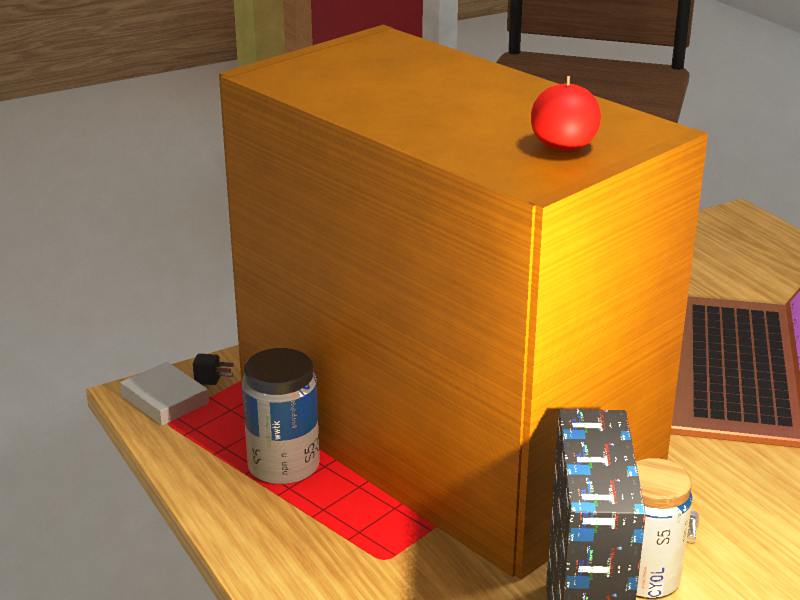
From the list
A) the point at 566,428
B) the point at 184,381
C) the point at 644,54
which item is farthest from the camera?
the point at 644,54

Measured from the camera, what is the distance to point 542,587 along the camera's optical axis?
1284mm

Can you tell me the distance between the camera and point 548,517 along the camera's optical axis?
1285 millimetres

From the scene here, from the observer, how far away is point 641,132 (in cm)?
123.3

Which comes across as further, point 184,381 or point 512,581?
point 184,381

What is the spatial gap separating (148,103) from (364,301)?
2905 millimetres

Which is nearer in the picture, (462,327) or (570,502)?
(570,502)

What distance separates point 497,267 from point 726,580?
0.411m

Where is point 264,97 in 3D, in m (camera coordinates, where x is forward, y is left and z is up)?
(1.322, 0.137, 0.205)

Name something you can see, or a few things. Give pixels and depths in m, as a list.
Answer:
- jar [663, 525]: 1.219 m
- plug [210, 369]: 1.579 m

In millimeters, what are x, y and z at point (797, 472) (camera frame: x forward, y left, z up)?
(1444, -439, -190)

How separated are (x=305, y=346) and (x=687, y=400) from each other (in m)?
0.463

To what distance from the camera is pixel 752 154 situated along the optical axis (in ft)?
12.175

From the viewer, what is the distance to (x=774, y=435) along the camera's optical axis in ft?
4.867

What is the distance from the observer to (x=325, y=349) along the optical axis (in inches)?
55.11

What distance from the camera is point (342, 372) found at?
4.564 ft

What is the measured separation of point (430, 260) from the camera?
1217 mm

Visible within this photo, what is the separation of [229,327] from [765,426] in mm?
1600
